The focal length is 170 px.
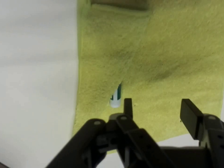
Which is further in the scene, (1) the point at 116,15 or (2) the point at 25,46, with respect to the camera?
(2) the point at 25,46

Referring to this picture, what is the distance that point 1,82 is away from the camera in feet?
0.83

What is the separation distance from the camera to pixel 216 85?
26.7 centimetres

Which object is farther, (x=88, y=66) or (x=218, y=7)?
(x=88, y=66)

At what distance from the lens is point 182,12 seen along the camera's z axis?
189 mm

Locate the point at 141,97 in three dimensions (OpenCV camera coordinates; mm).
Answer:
(48, 22, 281)

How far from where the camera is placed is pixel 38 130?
336 mm

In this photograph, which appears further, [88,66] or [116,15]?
[88,66]

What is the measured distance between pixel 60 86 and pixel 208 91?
0.789ft

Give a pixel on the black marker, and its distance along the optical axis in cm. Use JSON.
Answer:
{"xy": [115, 99], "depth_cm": 27.0}

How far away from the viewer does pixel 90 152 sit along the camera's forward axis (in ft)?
0.32

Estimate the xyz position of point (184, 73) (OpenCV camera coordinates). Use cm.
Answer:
(10.8, -1.6, 24.7)

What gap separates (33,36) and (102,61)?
8.5 cm

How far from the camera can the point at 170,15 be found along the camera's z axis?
191 mm

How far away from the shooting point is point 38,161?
42.4cm

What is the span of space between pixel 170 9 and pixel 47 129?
29.2 cm

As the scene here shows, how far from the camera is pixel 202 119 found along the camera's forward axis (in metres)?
0.12

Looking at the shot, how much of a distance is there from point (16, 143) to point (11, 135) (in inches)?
1.21
